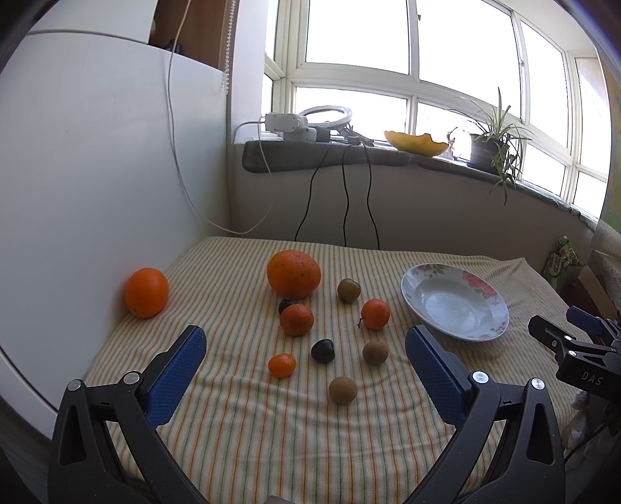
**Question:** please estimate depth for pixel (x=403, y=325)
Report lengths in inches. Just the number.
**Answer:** 11.1

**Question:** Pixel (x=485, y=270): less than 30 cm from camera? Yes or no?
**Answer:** no

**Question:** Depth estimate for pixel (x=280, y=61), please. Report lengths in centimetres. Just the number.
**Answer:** 94.9

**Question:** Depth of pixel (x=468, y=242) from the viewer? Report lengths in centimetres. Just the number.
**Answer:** 59.2

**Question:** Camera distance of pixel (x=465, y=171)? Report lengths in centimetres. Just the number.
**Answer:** 50.5

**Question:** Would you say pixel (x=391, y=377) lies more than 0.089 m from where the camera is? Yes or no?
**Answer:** yes

